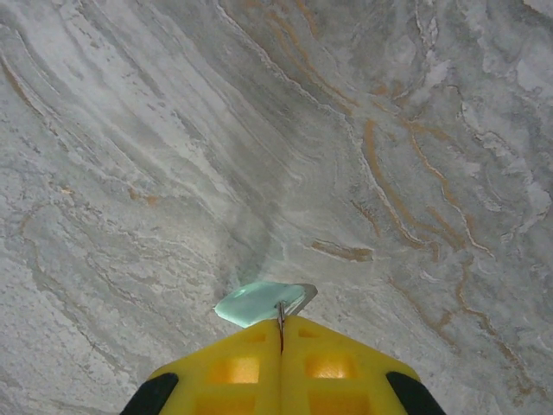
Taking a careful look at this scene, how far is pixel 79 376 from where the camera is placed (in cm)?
15.7

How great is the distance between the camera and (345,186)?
4.96 inches

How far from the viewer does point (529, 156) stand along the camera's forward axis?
119 millimetres

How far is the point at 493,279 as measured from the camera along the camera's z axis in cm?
13.3

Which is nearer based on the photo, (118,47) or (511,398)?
(118,47)

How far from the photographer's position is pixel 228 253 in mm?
136

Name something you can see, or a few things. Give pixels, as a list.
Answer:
- key [281, 315]

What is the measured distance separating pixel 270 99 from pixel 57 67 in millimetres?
78

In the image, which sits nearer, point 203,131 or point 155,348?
point 203,131

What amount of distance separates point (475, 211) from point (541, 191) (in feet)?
0.078

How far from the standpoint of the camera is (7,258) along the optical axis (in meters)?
0.142

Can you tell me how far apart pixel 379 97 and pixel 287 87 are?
3.2cm

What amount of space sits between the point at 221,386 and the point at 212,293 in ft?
0.273

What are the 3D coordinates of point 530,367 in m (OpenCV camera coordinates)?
(0.108, 0.068, 0.142)

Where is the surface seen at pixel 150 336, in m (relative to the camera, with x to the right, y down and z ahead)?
(-0.056, 0.057, 0.149)

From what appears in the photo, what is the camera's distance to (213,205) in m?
0.131

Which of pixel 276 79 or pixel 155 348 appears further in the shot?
pixel 155 348

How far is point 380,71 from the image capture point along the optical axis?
0.115m
